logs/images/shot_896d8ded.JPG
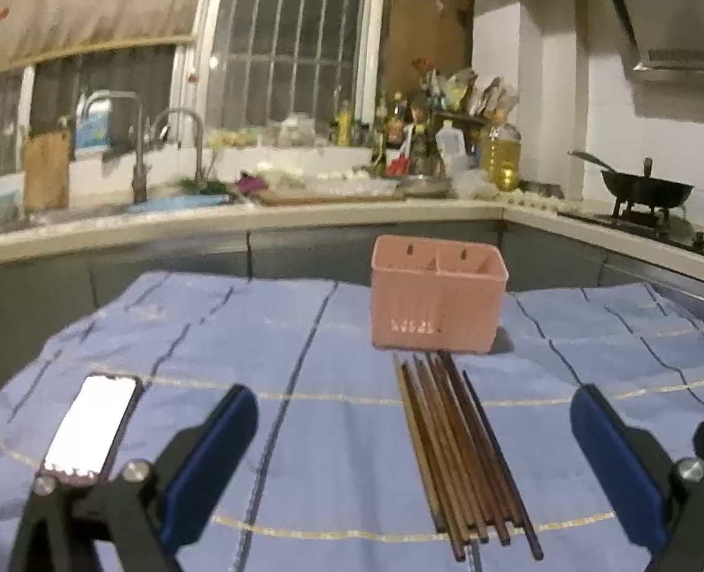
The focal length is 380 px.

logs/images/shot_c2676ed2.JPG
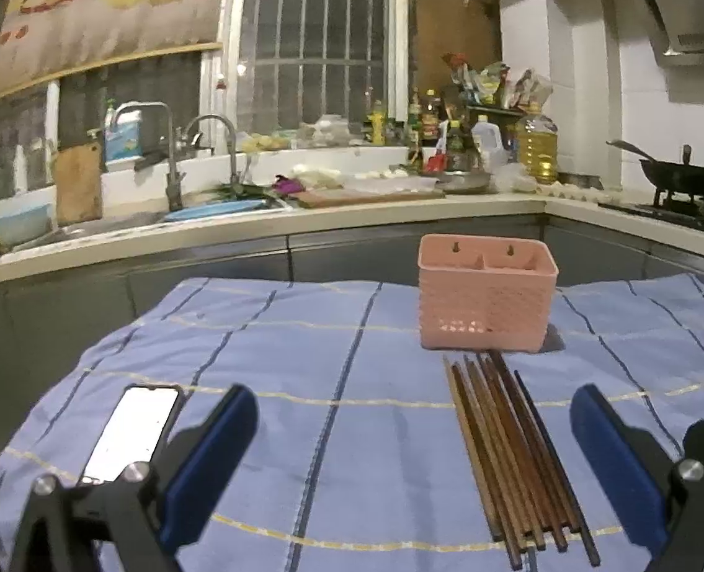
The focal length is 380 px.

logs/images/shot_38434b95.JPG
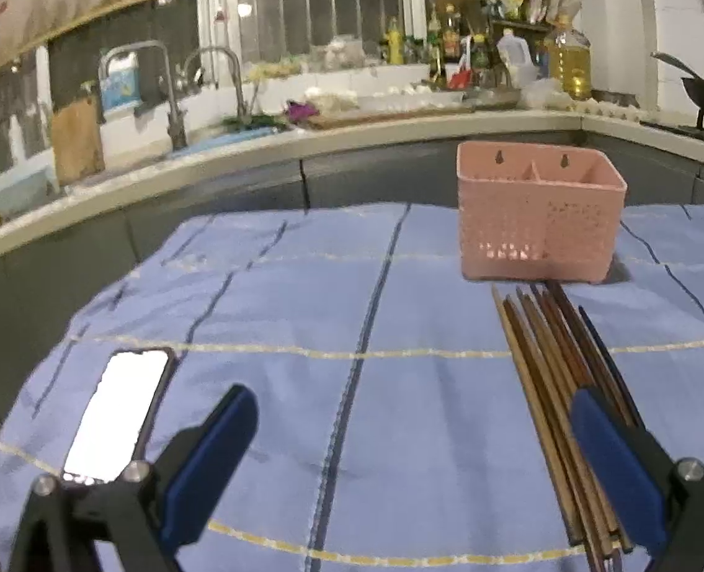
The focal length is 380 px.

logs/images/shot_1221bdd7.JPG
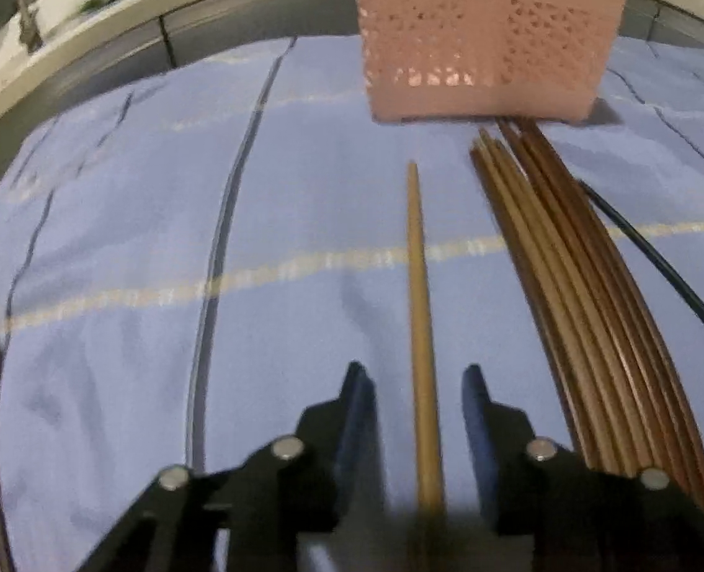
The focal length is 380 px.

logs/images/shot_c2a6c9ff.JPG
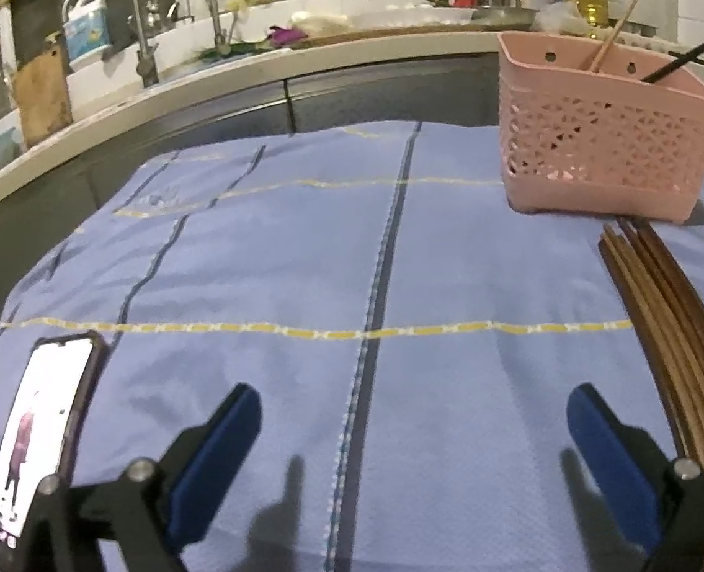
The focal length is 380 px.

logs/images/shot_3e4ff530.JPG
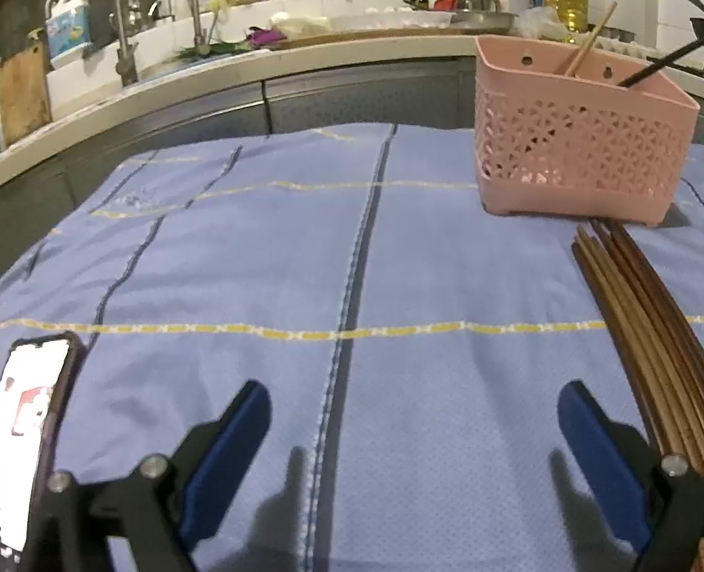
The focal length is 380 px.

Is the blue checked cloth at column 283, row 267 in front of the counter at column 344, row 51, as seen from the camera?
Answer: yep
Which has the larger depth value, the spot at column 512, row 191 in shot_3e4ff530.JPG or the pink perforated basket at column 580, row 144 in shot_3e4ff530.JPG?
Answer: the spot at column 512, row 191 in shot_3e4ff530.JPG
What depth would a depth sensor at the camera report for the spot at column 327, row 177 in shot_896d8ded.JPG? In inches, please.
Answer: about 42.5 inches
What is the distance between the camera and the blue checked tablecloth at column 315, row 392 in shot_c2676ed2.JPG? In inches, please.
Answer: about 15.0 inches
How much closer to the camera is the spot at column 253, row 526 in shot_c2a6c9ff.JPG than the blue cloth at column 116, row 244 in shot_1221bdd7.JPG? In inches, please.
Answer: 2.8 inches
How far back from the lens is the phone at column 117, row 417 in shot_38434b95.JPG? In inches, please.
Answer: about 9.9 inches
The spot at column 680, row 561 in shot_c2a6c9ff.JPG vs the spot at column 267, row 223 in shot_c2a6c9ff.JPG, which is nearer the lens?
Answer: the spot at column 680, row 561 in shot_c2a6c9ff.JPG
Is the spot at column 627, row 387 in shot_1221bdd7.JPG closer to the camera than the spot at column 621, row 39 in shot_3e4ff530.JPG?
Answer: yep
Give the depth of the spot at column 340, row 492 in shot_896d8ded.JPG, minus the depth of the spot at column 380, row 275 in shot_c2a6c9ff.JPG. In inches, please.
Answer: 2.2 inches
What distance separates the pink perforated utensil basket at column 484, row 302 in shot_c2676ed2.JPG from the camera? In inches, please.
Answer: about 16.4 inches
